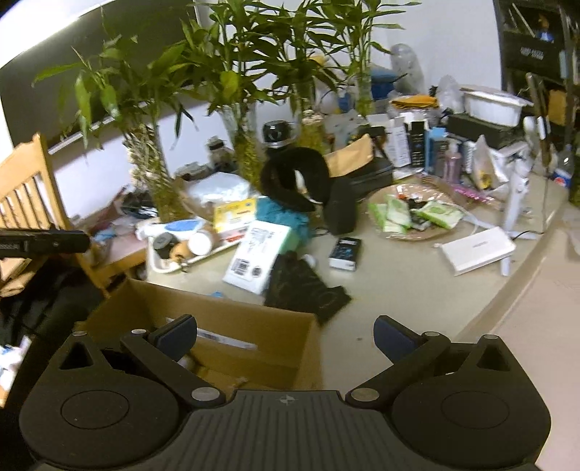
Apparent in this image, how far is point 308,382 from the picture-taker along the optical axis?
0.686 feet

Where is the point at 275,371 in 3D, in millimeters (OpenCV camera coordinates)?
(-13, 136, 286)

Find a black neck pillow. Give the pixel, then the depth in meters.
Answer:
(290,178), 0.606 meters

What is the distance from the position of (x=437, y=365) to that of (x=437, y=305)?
14.68 inches

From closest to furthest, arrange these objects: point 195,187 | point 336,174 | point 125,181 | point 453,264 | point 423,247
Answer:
point 453,264 → point 423,247 → point 336,174 → point 195,187 → point 125,181

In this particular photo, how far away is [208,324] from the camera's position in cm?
27.8

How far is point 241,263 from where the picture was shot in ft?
1.512

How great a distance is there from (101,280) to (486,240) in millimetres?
1126

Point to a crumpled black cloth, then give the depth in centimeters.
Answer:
[305,286], 43.3 centimeters

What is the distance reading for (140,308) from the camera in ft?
1.051

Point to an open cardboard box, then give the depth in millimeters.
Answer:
[225, 326], 269 millimeters

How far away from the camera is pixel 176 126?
60.8 centimetres

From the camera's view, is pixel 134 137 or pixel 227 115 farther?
pixel 227 115

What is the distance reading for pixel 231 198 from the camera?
674 mm

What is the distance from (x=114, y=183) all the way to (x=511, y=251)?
1.372 m

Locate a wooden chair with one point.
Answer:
(29, 188)

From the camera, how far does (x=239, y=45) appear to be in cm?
49.1

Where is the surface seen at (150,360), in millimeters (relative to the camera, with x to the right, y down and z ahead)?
(-41, 32, 69)

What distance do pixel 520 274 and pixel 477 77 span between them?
1093 mm

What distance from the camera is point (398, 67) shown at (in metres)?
1.111
